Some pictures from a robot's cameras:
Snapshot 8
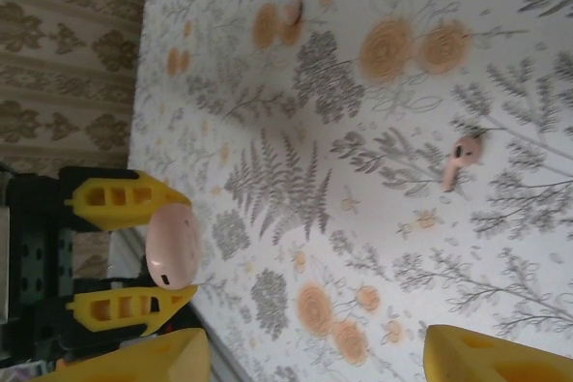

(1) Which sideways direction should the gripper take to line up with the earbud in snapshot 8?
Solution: right
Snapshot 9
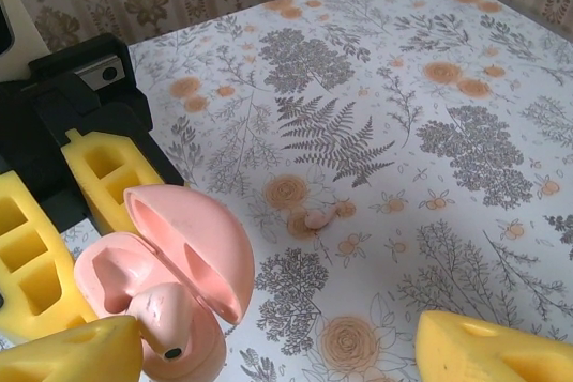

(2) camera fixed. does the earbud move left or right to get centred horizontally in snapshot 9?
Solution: right
